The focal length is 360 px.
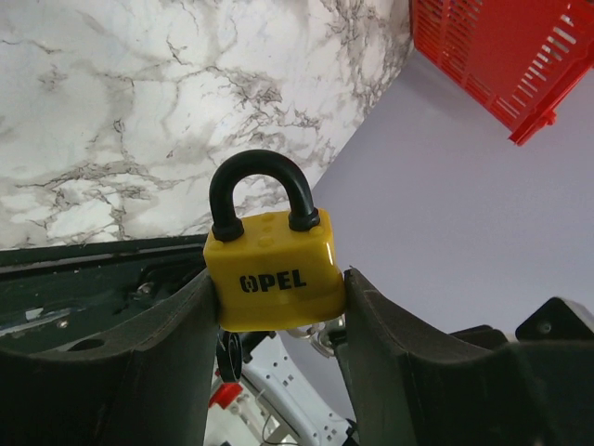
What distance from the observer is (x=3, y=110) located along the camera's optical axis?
21.0cm

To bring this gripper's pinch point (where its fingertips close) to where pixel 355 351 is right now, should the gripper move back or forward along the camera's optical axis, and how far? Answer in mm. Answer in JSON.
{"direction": "back", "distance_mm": 47}

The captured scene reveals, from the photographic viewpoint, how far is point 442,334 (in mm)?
78

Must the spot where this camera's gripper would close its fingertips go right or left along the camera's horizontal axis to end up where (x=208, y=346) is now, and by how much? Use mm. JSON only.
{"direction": "left", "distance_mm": 21}

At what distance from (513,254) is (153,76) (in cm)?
63.7

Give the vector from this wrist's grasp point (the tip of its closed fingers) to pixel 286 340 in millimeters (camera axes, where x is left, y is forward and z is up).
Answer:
(23, 665, -234)

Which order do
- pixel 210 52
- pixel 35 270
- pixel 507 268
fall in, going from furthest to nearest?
pixel 507 268, pixel 35 270, pixel 210 52

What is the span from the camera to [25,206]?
26.3 cm

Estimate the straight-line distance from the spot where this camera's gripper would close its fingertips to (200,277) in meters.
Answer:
0.04

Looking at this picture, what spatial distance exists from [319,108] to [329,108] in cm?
2.9

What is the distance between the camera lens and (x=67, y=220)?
303 mm

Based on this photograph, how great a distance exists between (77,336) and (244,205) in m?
0.27

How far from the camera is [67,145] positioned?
0.838ft

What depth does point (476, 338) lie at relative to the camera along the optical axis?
8.72 inches

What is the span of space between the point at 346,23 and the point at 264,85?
13.2 centimetres

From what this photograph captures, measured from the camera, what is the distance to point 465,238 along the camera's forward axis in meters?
0.67

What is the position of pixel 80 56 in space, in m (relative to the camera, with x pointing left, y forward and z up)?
(0.135, 0.221, 0.105)

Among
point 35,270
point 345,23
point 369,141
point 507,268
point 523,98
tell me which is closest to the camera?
point 35,270

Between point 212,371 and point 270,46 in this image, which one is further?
point 270,46

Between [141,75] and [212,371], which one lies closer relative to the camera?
[212,371]

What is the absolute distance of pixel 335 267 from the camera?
12.5 centimetres

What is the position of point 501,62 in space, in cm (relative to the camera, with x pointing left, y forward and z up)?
(-24.5, 43.5, 19.9)

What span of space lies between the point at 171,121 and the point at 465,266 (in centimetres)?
57.5

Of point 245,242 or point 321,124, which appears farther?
point 321,124

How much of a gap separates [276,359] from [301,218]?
41.8 centimetres

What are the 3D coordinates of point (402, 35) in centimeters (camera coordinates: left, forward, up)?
(-16.0, 56.0, 29.7)

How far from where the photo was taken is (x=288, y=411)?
0.49 meters
